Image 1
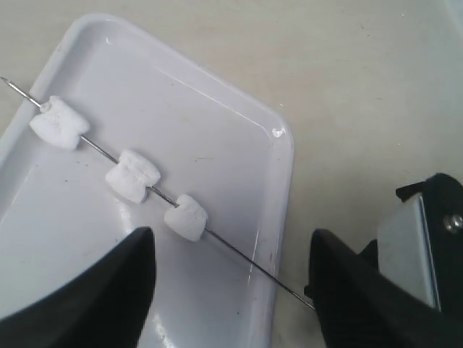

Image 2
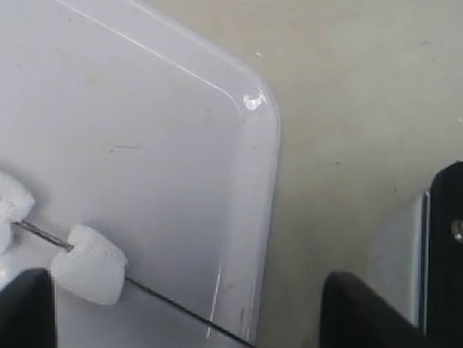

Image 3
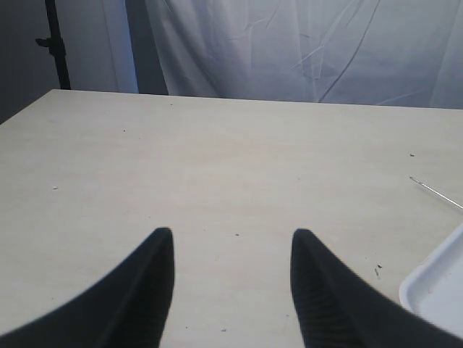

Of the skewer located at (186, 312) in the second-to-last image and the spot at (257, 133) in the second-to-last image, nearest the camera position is the skewer located at (186, 312) in the second-to-last image.
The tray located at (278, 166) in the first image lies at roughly 29.8 centimetres from the camera.
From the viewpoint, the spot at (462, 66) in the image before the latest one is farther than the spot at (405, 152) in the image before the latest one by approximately 7.3 centimetres.
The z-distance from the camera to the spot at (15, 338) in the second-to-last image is 9.3 centimetres.
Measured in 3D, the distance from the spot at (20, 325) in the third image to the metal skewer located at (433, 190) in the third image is 44.4 centimetres.
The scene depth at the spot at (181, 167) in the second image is 27.5 centimetres.
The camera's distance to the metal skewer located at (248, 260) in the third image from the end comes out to 25.6 centimetres.
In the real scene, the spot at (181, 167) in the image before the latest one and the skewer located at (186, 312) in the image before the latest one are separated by 6.4 centimetres, point to point.
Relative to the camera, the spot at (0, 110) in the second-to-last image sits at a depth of 22.8 centimetres.
